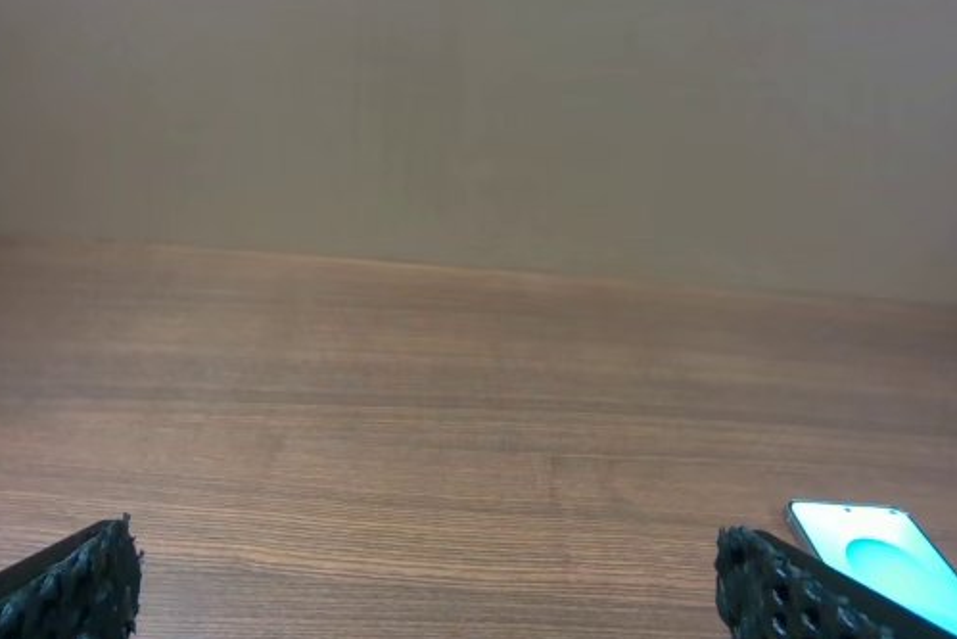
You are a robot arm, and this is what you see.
How far forward must the end effector still travel before its fingertips draw even with the phone in inches? Answer: roughly 7.2 inches
